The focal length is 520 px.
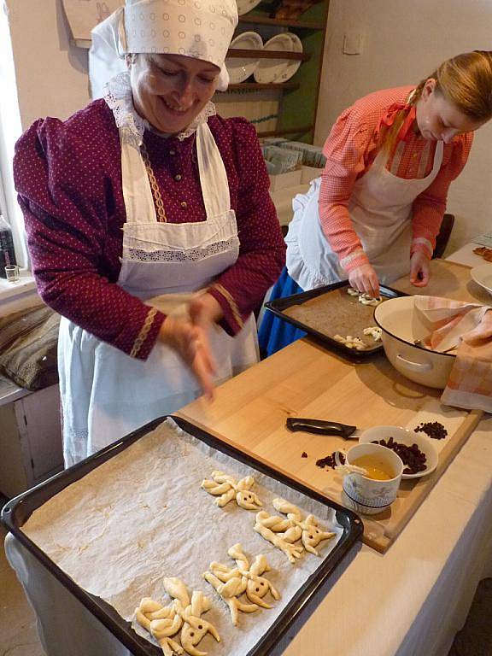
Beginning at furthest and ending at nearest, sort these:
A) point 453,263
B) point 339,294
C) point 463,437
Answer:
1. point 453,263
2. point 339,294
3. point 463,437

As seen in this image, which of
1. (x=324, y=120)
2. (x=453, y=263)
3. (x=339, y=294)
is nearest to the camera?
(x=339, y=294)

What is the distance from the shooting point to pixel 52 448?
1.80 meters

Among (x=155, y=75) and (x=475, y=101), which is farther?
(x=475, y=101)

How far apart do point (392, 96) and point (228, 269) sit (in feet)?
2.35

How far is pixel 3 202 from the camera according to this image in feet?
6.05

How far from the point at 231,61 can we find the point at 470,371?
209 centimetres

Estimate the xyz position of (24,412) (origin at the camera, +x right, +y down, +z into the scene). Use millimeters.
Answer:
(-712, 270, 1662)

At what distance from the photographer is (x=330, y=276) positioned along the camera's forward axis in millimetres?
1694

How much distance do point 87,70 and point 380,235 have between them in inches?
43.7

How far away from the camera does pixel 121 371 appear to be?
1.11m

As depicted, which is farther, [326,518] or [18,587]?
[18,587]

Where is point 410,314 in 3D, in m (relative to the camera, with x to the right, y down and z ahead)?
(0.39, -0.03, 1.24)

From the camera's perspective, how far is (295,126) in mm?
3135

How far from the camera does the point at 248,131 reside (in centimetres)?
111

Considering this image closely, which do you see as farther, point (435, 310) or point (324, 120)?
point (324, 120)

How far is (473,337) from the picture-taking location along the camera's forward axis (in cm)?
103

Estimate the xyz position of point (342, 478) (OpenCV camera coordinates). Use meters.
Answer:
(0.16, 0.25, 0.85)

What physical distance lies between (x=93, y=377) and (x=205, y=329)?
294 millimetres

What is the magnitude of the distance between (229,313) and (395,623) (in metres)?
0.63

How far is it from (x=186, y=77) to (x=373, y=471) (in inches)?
28.0

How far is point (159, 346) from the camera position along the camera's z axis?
1.11m

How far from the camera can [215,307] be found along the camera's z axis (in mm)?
1063
